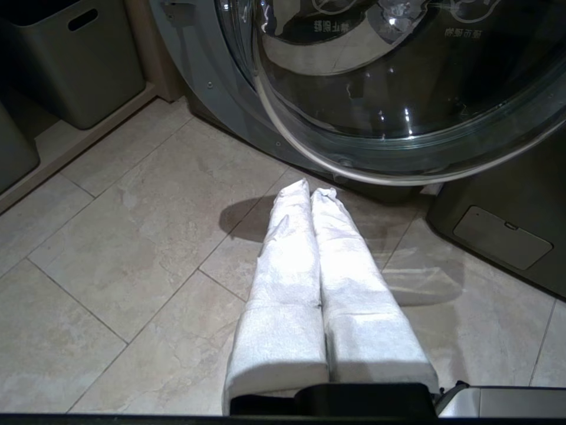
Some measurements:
Where along the depth axis is the surface at (109, 344), counting from the camera? Use a full sentence.
The z-distance from the camera to the surface at (109, 344) is 750 millimetres.

How far back from the lens is the surface at (529, 192)? Use a full sentence.
The photo places the surface at (529, 192) at a depth of 686 millimetres.

Compared with the surface at (163, 176), is the surface at (214, 371) closer to the camera?
yep

Depth check: which is nearer the camera, the surface at (467, 326) or the surface at (9, 90)? Use a full sentence.
Of the surface at (467, 326) and the surface at (9, 90), the lower depth value goes to the surface at (467, 326).

